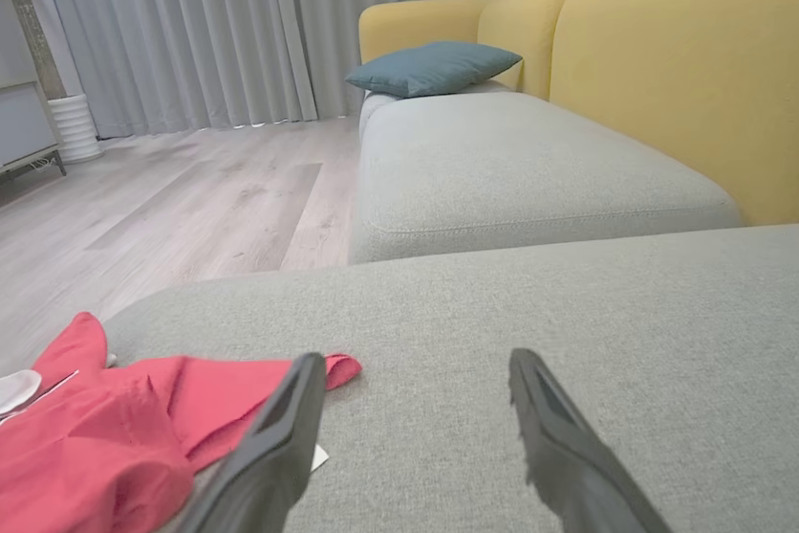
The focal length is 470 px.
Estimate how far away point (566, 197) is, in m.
0.644
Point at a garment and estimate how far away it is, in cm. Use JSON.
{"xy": [59, 475], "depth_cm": 21.1}
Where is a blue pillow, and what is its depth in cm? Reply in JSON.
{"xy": [438, 68], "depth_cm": 156.4}
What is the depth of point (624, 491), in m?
0.069
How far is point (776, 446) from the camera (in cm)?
22.5
